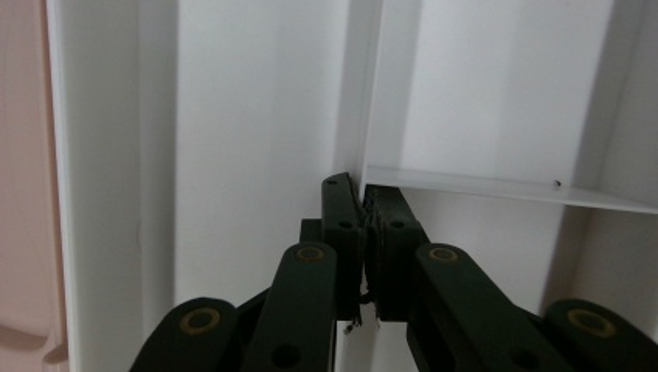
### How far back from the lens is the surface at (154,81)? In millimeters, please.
162mm

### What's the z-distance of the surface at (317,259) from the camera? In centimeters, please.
7.3cm

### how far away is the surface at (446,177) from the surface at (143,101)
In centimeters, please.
15.0cm

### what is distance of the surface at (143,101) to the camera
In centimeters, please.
16.5cm

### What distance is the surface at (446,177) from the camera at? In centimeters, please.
15.5cm

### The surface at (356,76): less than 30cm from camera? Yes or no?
yes

